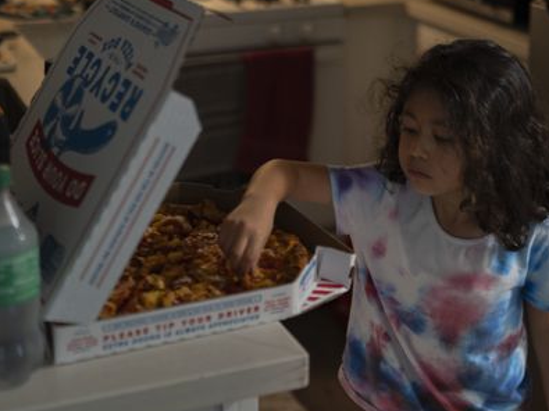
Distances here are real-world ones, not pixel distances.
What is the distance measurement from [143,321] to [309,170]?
1.69 ft

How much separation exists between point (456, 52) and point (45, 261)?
694mm

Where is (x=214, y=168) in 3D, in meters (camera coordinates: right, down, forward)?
(-0.17, -0.11, 3.44)

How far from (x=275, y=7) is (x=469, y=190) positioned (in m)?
1.88

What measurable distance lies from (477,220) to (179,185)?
0.42 m

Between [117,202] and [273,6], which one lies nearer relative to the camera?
[117,202]

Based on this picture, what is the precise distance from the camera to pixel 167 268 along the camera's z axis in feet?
3.83

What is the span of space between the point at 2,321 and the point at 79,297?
0.07 m

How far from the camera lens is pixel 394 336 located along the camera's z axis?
1645 millimetres

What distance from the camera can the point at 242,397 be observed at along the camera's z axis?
1.04 meters

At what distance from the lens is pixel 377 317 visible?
1.66 m

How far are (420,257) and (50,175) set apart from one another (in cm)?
63

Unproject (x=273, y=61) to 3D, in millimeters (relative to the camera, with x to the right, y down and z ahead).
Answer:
(-4, -409, 3346)

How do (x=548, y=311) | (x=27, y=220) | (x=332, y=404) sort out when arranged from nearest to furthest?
1. (x=27, y=220)
2. (x=548, y=311)
3. (x=332, y=404)

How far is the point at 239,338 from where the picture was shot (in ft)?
3.56

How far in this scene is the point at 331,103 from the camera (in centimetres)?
353

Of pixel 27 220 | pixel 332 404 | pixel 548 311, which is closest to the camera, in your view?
pixel 27 220

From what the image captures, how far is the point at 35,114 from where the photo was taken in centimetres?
123

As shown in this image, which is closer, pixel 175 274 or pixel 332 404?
pixel 175 274

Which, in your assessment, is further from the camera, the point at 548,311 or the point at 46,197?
the point at 548,311

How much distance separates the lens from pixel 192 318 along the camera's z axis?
42.3 inches

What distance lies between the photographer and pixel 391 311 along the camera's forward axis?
5.35ft

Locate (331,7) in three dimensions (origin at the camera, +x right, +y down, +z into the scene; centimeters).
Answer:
(16, -57, 340)
